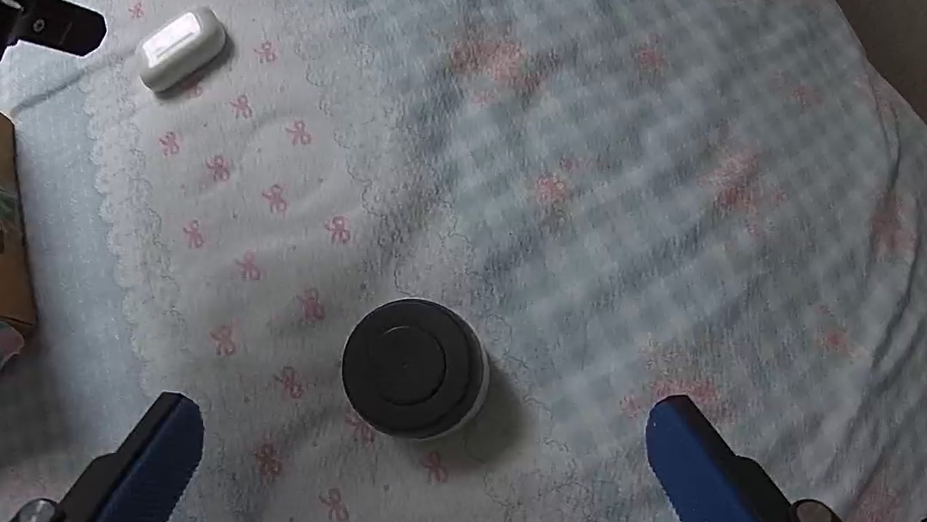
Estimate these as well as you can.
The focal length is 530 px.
Across, is the black-lidded jar bigger than 7 cm?

No.

